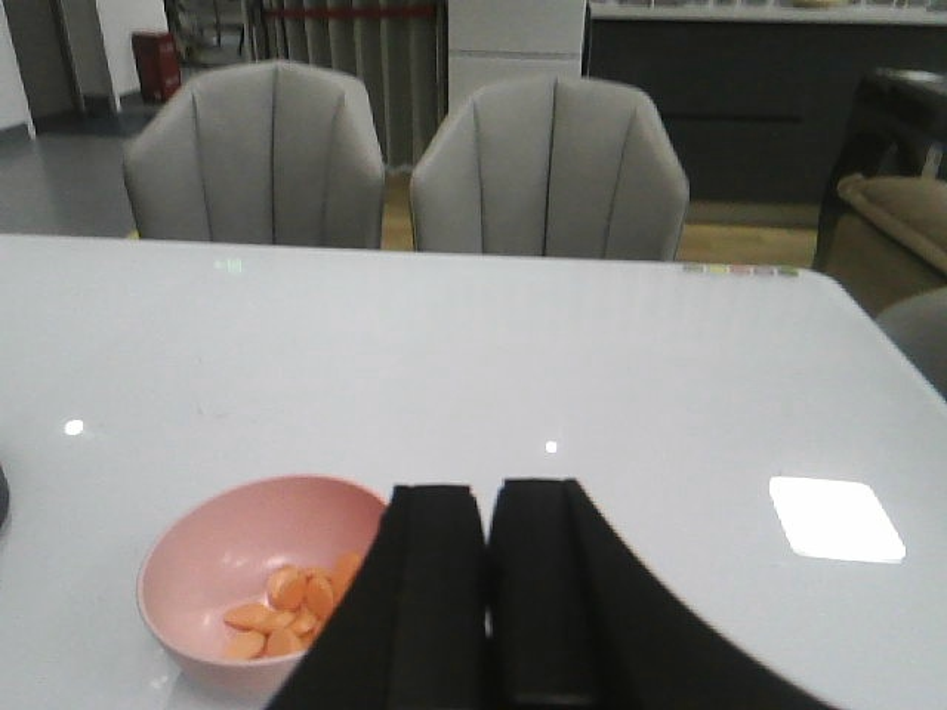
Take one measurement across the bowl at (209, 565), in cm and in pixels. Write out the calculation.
Actual size ≈ 13.0 cm
Edge pixels: (183, 671), (305, 475)
Size in pixels = √((305 - 183)² + (671 - 475)²) = 231 px
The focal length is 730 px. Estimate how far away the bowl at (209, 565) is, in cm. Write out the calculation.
Distance from the camera = focal length × actual size / size in pixels = 730 × 13.0 / 231 = 41.1 cm
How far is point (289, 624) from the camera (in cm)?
40.0
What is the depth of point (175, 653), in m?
0.334
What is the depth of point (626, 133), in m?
1.275
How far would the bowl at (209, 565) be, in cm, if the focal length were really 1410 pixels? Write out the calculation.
Distance from the camera = focal length × actual size / size in pixels = 1410 × 13.0 / 231 = 79.4 cm
